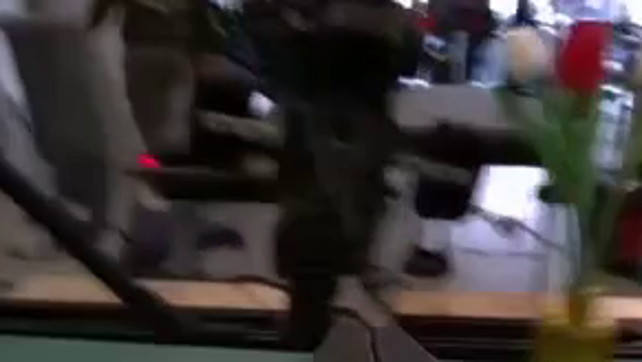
The z-distance from the camera to the spot at (343, 184) is 17 inches.
Checking the spot at (391, 349) against the spot at (84, 257), the farther from the camera turns out to be the spot at (84, 257).
The distance between the lens and the spot at (396, 352) is 4 inches.
Of the two, the spot at (104, 195) and the spot at (27, 327), the one nearest the camera is the spot at (27, 327).
From the look of it, the spot at (625, 343) is 29 inches from the camera.
From the spot at (343, 184) to the spot at (27, 327) it is 18 inches.
In the real scene, the spot at (396, 352) and the spot at (104, 195) are separated by 68 inches, point to point.
